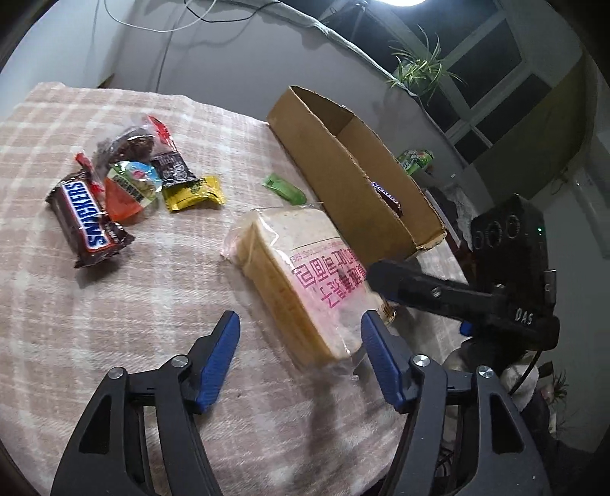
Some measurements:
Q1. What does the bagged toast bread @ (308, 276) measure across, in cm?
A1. Approximately 10.1cm

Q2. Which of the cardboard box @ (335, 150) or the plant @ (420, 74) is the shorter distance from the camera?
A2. The cardboard box

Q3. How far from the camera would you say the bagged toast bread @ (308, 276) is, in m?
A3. Approximately 0.134m

